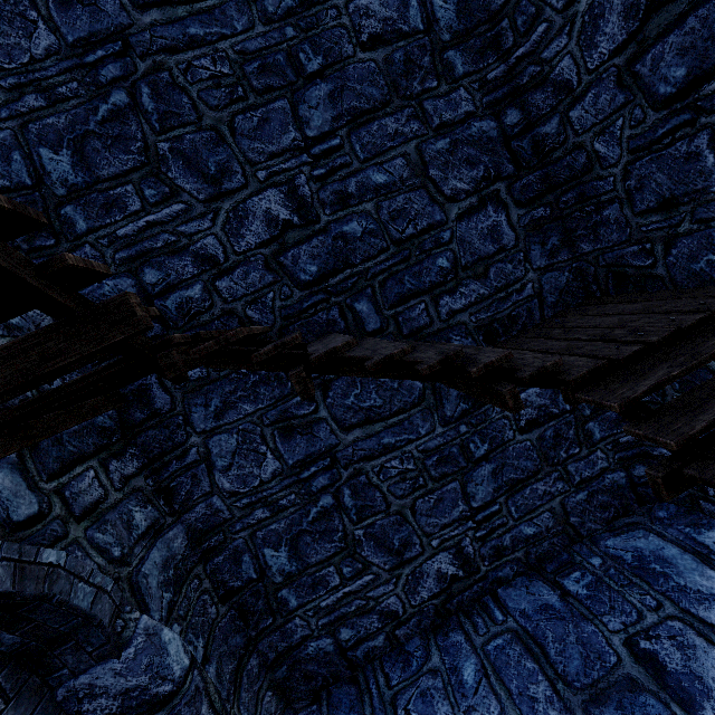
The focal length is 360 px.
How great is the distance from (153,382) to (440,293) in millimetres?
3577

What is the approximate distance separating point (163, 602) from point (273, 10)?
626 cm

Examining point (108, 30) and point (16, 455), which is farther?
point (108, 30)

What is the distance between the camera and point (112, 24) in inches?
146

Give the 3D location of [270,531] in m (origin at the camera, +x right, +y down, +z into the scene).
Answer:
(-1.08, 2.16, 4.45)

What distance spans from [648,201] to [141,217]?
5.30 meters

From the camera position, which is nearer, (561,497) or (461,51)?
(461,51)

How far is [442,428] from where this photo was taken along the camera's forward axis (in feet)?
15.3

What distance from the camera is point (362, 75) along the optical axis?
4.13 m

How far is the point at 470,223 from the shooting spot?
4.48 meters

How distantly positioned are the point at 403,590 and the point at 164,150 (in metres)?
6.09

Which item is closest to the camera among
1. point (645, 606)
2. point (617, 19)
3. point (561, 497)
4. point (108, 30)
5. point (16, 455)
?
point (16, 455)

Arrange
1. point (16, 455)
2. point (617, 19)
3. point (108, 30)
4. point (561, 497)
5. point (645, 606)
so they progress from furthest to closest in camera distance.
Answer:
point (561, 497)
point (645, 606)
point (108, 30)
point (617, 19)
point (16, 455)

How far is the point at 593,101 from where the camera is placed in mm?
3643

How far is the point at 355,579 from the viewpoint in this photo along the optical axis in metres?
4.67

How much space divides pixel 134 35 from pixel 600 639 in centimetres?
819

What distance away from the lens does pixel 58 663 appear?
8.59ft

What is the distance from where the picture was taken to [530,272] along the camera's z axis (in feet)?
15.3

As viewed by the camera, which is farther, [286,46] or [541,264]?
[541,264]

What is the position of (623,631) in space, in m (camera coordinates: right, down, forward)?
(2.90, 2.99, 3.90)

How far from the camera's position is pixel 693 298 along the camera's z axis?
3141 millimetres

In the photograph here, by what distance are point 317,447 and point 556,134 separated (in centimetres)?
468

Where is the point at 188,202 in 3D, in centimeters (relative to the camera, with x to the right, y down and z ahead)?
(-188, -172, 397)
